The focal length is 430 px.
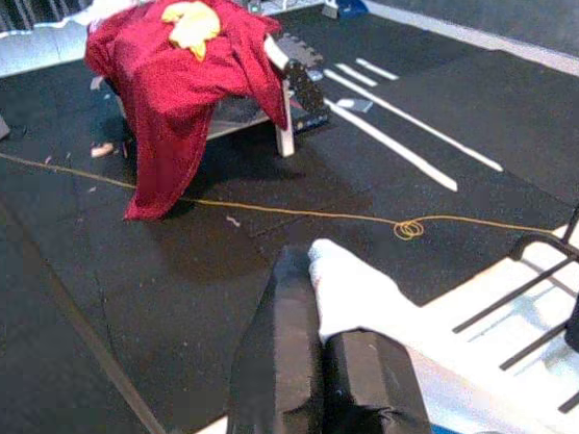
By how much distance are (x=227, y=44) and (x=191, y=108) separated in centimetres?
26.8

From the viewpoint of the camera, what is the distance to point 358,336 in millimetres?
67

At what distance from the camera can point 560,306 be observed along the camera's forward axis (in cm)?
108.1

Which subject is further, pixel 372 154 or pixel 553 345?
pixel 372 154

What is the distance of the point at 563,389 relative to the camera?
3.027 feet

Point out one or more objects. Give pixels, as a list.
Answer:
- white cloth [356,291]

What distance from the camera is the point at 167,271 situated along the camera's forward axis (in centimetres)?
116.1

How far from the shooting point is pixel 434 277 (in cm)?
112.6

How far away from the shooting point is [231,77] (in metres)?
1.17

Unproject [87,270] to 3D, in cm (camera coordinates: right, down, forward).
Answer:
(-56.1, 14.9, 117.2)

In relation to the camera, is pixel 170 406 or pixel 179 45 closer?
pixel 170 406

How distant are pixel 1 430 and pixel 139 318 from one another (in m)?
0.34

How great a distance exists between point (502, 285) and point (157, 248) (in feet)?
3.11

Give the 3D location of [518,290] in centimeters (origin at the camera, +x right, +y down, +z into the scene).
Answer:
(57.3, 18.5, 107.4)

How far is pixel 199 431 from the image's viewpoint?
852 mm

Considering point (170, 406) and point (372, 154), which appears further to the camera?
point (372, 154)

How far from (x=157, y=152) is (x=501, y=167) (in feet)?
3.78

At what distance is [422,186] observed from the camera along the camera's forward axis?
1407 millimetres
